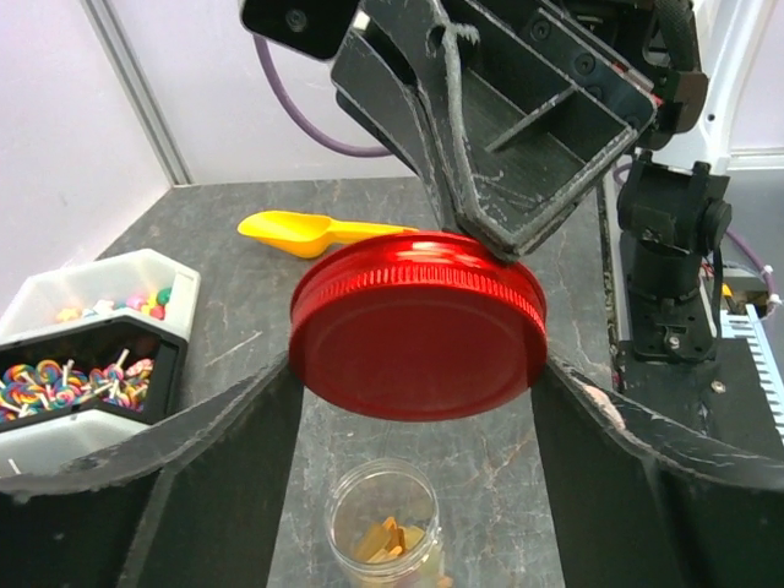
Left/right offset of the jar @ x=381, y=502 with respect to the end effector, in cm? A rough figure will do.
left by 2 cm

Estimate the straight-line distance from the gripper tips to the red lid @ x=418, y=317. Answer in cm. A rough figure will do.
about 4 cm

How much farther forward along the tool axis is the jar @ x=381, y=502 than the fingertips, in cm? A rough figure will do.
about 3 cm

